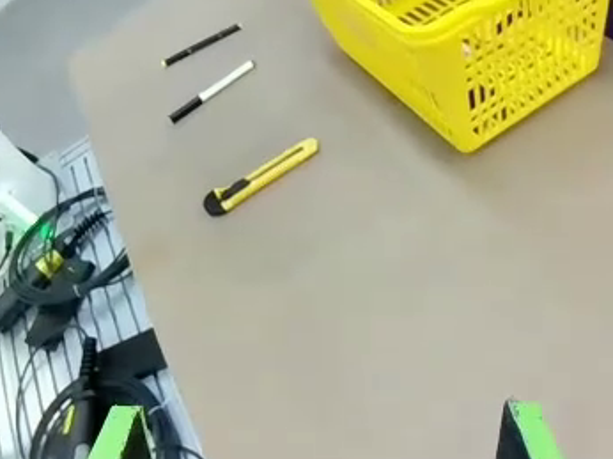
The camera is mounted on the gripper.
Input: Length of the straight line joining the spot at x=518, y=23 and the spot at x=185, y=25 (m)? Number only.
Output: 0.640
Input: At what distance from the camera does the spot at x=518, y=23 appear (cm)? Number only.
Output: 50.8
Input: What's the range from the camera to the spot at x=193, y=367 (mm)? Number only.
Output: 600
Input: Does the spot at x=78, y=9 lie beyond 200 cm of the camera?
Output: Yes
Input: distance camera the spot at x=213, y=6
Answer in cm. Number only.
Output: 100.9
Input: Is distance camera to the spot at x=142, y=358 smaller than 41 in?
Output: Yes
